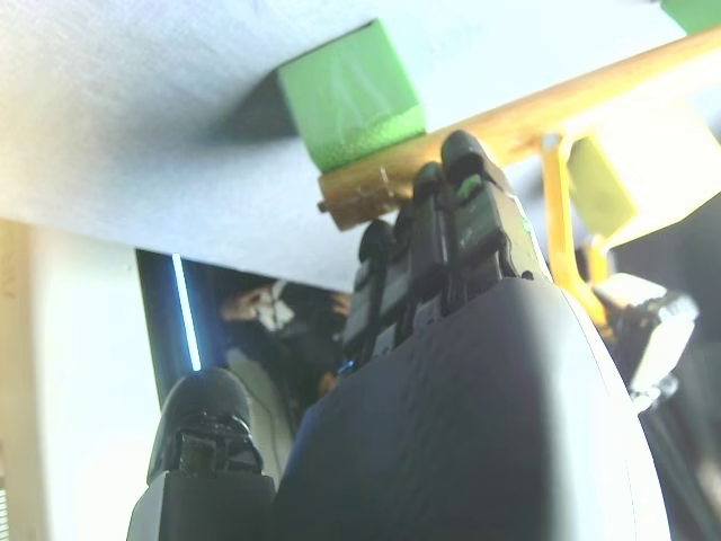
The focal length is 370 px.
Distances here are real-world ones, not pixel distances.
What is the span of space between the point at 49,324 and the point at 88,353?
0.047m

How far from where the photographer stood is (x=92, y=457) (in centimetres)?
34.9

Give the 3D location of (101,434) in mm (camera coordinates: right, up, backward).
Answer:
(-278, -144, -359)

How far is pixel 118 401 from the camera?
1.230ft

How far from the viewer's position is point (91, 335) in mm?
379

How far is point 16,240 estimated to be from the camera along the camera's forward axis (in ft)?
1.286

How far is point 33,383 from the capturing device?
35.3 centimetres

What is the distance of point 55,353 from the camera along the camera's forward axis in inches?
14.18

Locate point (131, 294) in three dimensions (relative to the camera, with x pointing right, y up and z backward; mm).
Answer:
(-282, -8, -410)

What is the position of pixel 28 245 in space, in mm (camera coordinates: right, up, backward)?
(-377, 45, -384)

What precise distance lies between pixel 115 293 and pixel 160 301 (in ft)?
0.144

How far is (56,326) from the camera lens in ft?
1.204

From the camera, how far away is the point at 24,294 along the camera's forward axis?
37.6 centimetres

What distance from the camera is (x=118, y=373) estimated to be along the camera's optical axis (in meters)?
0.382
